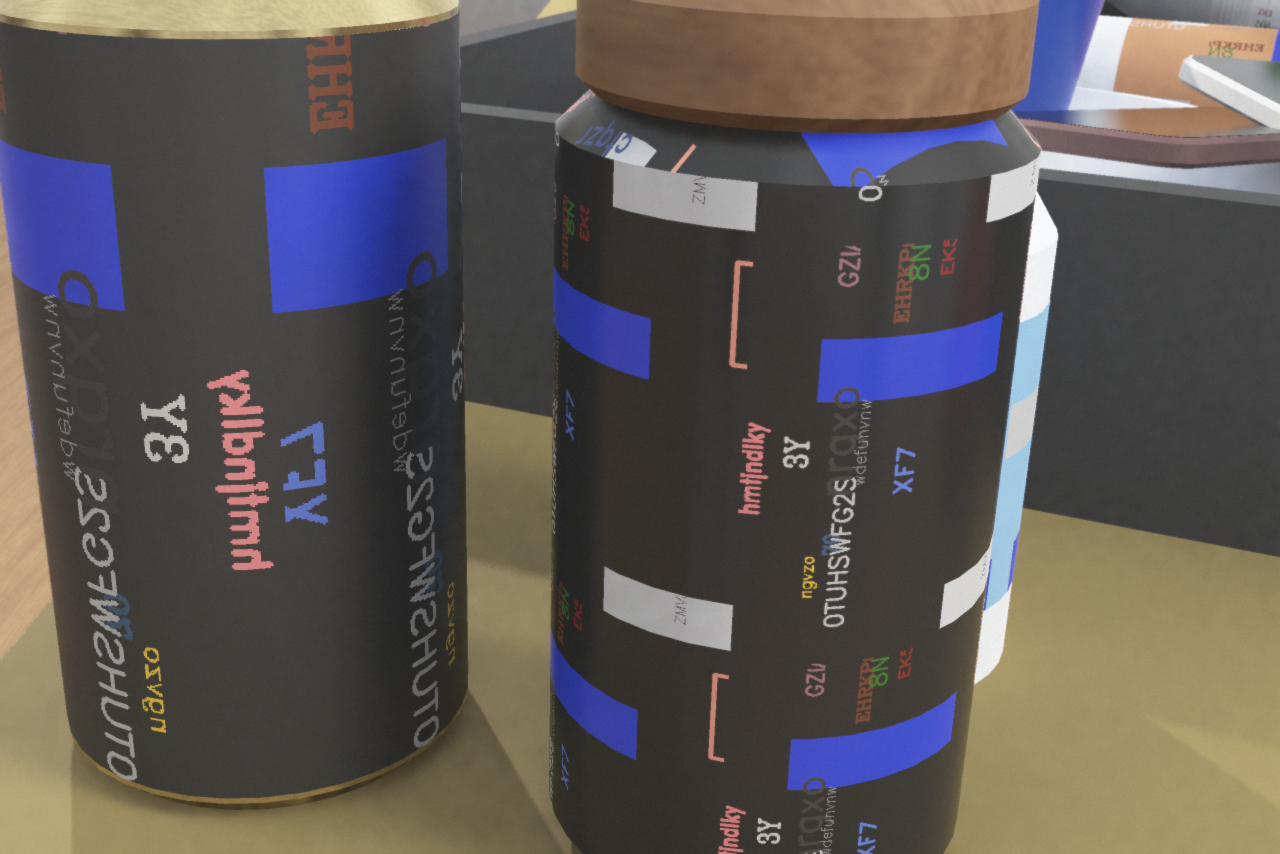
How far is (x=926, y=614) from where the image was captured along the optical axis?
200mm

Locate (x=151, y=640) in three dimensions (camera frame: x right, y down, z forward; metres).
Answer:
(-0.071, 0.031, 0.225)

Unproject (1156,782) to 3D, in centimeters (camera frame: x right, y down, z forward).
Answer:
(8.4, 5.8, 25.4)

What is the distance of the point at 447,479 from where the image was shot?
240mm

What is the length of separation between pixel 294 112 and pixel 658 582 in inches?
2.99

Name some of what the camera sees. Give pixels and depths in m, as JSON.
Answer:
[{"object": "phone", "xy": [1156, 136], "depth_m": 0.409}]

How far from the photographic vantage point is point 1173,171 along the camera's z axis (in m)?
0.569

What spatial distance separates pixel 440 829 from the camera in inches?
9.32

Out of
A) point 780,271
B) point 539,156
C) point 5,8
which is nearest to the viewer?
point 780,271

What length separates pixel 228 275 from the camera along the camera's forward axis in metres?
0.204

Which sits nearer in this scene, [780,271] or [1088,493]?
[780,271]

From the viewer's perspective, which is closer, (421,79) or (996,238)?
(996,238)

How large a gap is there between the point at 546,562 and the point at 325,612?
9.8 cm

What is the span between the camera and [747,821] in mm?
205

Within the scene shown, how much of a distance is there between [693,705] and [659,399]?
0.042 m

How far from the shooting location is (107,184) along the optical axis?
20.0cm

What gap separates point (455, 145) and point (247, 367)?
0.045 metres

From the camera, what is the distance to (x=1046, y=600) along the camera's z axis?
0.312m
